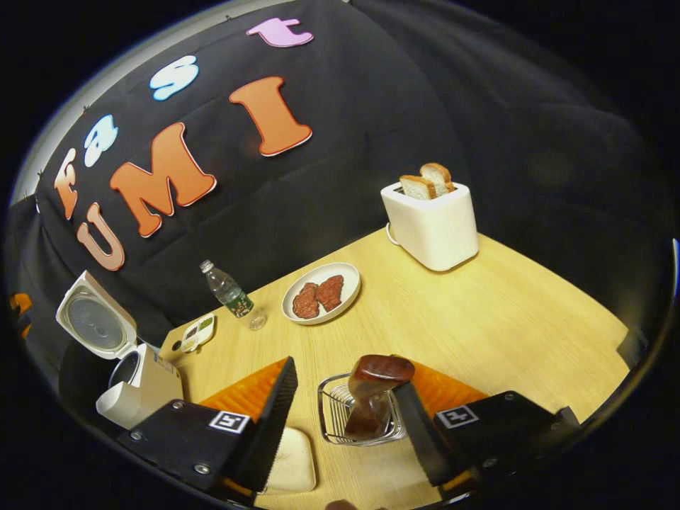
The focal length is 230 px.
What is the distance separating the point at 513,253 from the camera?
1.143 ft

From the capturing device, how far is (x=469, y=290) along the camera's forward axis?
333mm

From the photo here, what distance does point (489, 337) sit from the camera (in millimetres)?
241

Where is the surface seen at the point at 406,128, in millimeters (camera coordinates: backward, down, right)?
(-578, -443, 207)

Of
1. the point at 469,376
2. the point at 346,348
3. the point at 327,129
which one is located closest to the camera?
the point at 469,376

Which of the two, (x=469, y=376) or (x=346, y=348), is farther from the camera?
(x=346, y=348)

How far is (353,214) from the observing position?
2.239ft

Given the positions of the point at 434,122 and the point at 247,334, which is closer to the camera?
the point at 247,334

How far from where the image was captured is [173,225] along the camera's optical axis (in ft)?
1.847

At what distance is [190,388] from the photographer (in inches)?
14.56

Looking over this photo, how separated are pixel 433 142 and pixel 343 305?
0.630 metres

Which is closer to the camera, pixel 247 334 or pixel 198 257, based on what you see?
pixel 247 334

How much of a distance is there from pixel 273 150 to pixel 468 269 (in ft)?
1.903

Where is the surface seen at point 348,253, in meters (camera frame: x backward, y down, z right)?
(-0.650, -0.006, 0.023)

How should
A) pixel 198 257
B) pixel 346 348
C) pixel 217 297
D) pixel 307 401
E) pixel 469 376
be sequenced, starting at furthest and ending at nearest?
pixel 198 257 → pixel 217 297 → pixel 346 348 → pixel 307 401 → pixel 469 376

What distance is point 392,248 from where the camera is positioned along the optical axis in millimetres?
570

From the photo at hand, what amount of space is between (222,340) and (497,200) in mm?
966

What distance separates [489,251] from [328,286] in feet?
1.192

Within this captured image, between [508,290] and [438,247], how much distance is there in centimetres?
14.9

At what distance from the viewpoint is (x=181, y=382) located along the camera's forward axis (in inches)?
14.58

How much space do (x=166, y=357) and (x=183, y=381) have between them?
241 mm

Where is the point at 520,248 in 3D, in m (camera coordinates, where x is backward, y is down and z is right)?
(-0.613, -0.031, 0.633)

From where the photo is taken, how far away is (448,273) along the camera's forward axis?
39.6 centimetres
